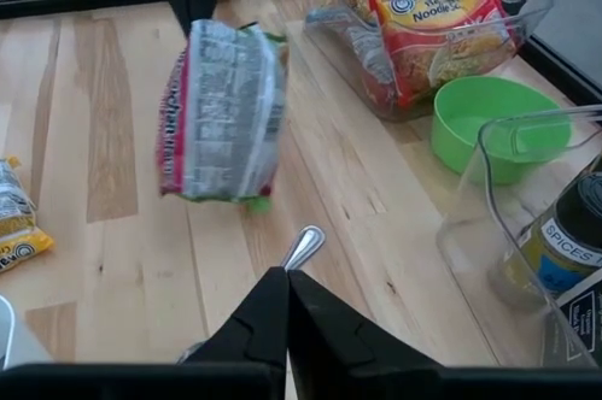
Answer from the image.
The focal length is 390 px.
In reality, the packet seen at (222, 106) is 8.4 cm wide.
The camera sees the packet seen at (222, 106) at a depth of 26.3 cm.
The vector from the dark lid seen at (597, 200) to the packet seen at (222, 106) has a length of 23.0 cm.
